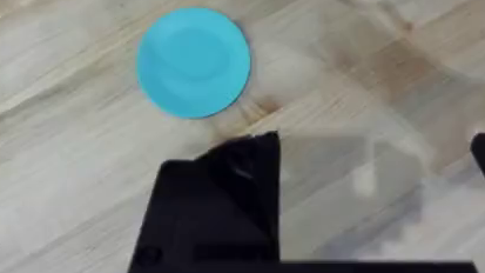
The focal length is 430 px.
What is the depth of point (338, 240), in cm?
42.0
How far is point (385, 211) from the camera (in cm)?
42.6
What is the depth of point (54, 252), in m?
0.410
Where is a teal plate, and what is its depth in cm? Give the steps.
Position in the image: (193, 54)
Opposite edges: (136, 62), (250, 62)
Size in pixels = 250 - 136 = 114 px
Actual size ≈ 11.5 cm
Depth = focal length · actual size / size in pixels = 430 · 11.5 / 114 = 43.4 cm
